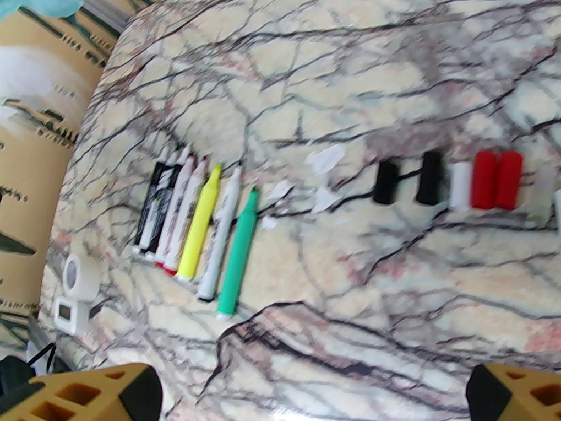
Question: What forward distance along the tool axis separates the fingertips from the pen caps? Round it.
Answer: 15 centimetres along the approach axis.

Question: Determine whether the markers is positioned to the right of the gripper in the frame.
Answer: No.

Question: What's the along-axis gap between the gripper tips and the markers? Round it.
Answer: 24 centimetres in the pointing direction.

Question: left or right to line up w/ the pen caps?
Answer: I'm going with right.

